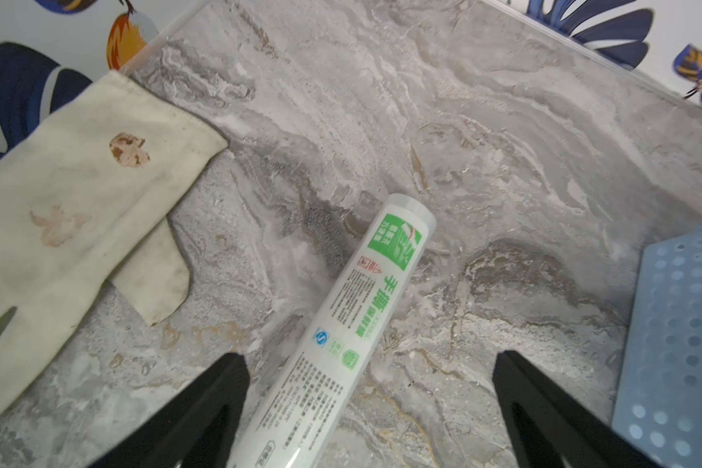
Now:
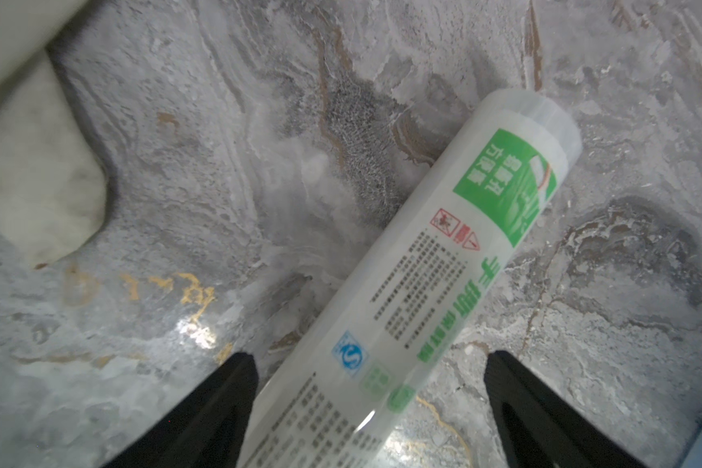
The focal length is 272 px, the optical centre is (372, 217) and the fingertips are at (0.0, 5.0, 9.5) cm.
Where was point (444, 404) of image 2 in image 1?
[401, 398]
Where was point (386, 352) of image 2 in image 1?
[338, 332]
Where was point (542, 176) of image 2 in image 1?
[410, 232]
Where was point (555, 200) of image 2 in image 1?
[450, 247]
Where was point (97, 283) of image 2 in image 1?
[179, 334]
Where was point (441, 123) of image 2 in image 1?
[370, 215]
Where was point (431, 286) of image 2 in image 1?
[359, 294]
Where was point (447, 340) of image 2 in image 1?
[373, 325]
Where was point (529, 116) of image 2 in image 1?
[398, 205]
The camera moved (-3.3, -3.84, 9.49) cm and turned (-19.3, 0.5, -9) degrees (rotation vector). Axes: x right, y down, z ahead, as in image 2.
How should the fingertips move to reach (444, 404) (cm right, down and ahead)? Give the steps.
Same point in image 1: (401, 398)
Lens distortion: small
Without the rotation = (401, 398) rotated by (19.3, -0.5, 9) degrees = (377, 288)
Parallax in y = 288 - 404 = -116 px
Pixels from centre = 288 - 217 = 71 px
Depth = (focal length * move down - pixels from centre * move ahead) / parallax = (272 * (-3.84) - 71 * 9.49) / (-116) = (-1044.48 - 673.79) / (-116) = -1718.27 / (-116) = 14.8 cm
Right of the camera ~ 3.9 cm
Down from the camera ~ 9.6 cm
Offset = (right, down, depth) - fingertips = (3.9, 9.6, 14.8) - (0.0, 5.0, 9.5) = (3.9, 4.6, 5.3) cm
Between the fingers? no
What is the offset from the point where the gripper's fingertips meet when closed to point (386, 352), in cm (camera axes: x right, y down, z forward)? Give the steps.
Same point in image 1: (338, 332)
Lens distortion: small
Without the rotation = (338, 332) rotated by (19.3, -0.5, 9) degrees = (329, 228)
Parallax in y = 228 - 352 = -124 px
Pixels from centre = 228 - 217 = 11 px
Depth = (focal length * move down - pixels from centre * move ahead) / parallax = (272 * (-3.84) - 11 * 9.49) / (-124) = (-1044.48 - 104.39) / (-124) = -1148.87 / (-124) = 9.3 cm
Right of the camera ~ 0.5 cm
Down from the camera ~ 4.4 cm
Offset = (right, down, depth) - fingertips = (0.5, 4.4, 9.3) - (0.0, 5.0, 9.5) = (0.5, -0.6, -0.2) cm
Between the fingers? yes
